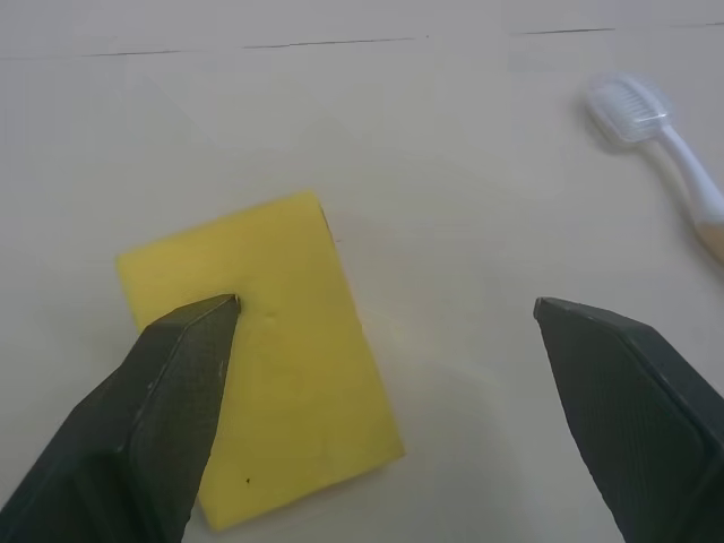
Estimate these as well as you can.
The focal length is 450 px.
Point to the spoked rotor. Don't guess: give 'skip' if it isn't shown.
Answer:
skip
How much farther into the scene does the spot at (634, 85) lie than the yellow sponge at (272, 375)? Use m. Don't guess: give 'skip' if it isn't shown.
Answer:
Around 0.091 m
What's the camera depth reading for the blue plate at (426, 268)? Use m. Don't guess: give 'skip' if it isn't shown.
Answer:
skip
The spot at (661, 149) nearer to the lens than the spot at (274, 310)?
Answer:
No
